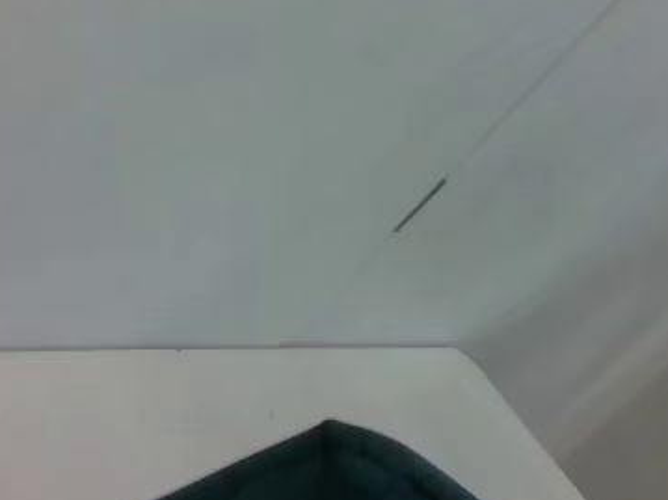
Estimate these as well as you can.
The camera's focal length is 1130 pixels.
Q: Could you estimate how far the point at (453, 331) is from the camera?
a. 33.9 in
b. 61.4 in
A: a. 33.9 in
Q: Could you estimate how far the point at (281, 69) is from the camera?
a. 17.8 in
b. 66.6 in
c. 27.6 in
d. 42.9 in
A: a. 17.8 in
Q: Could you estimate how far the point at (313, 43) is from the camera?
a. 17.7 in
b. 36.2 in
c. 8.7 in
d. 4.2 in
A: a. 17.7 in
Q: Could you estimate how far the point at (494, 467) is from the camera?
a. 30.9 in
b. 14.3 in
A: a. 30.9 in
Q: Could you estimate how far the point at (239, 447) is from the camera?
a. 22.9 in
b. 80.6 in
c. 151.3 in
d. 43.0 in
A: a. 22.9 in
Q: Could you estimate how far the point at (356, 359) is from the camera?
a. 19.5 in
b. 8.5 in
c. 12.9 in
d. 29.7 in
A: d. 29.7 in
